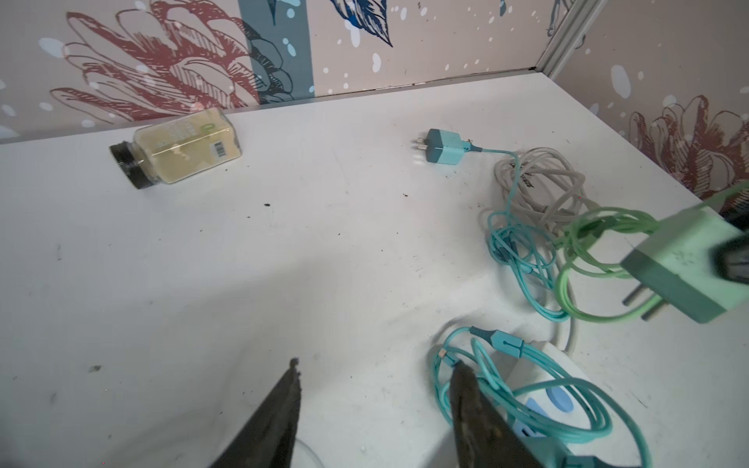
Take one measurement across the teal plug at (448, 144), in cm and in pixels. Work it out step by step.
True size ≈ 4.1 cm
Endpoints: (446, 163), (450, 132)
Apparent size = √((450 - 446)² + (163 - 132)²) = 31 px
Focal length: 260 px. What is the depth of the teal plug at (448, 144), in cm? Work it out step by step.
Distance = focal length × true size / apparent size = 260 × 4.1 / 31 = 34.4 cm
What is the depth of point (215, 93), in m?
0.371
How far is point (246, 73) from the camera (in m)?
0.373
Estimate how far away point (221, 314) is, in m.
0.223
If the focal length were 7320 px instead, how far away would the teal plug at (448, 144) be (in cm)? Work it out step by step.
Distance = focal length × true size / apparent size = 7320 × 4.1 / 31 = 968.1 cm
